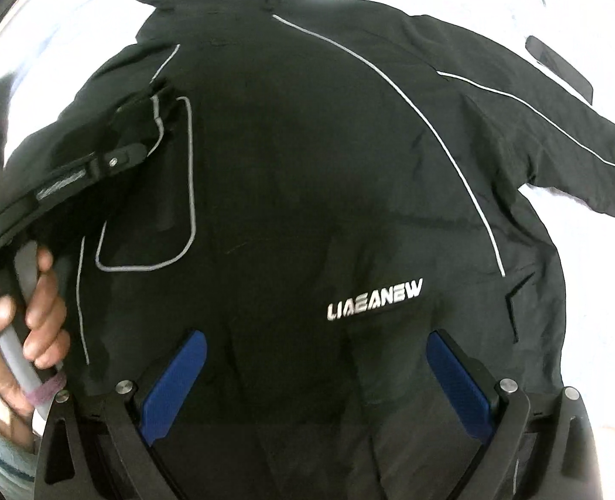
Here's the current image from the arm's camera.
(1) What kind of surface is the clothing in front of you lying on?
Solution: A plain white surface
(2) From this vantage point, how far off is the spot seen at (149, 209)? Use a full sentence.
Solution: Seen from the camera, the spot seen at (149, 209) lies at a depth of 7.6 inches.
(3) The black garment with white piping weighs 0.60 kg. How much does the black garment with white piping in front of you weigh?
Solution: The black garment weighs 0.60 kg.
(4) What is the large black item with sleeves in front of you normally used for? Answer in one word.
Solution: Wearing
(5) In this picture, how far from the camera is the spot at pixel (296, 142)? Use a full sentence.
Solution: From where the picture was taken, the spot at pixel (296, 142) is about 7.9 inches away.
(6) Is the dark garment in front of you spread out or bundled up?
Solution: It is spread out.
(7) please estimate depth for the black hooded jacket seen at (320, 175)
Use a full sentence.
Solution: From the look of it, the black hooded jacket seen at (320, 175) is 7.6 inches from the camera.
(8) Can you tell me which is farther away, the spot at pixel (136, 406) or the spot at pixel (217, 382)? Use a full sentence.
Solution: Given the spot at pixel (136, 406) and the spot at pixel (217, 382), the farther one from the lens is the spot at pixel (217, 382).
